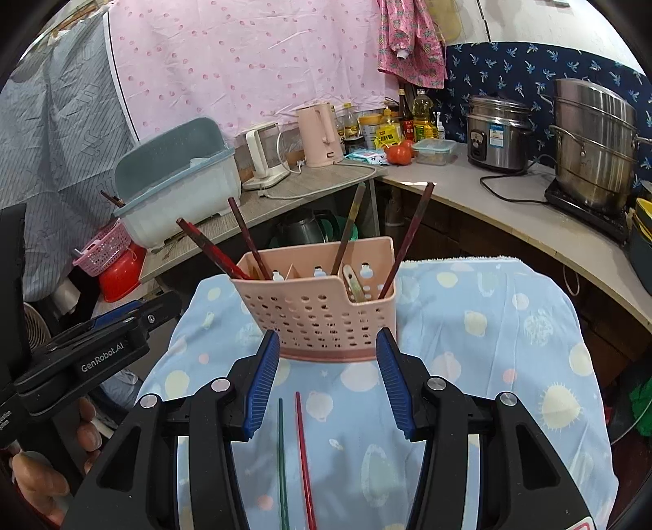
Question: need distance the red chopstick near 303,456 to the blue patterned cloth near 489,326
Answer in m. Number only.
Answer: 0.291

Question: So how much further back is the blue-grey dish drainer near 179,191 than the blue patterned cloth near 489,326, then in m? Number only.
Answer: 0.288

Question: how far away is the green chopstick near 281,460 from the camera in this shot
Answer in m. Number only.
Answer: 0.232

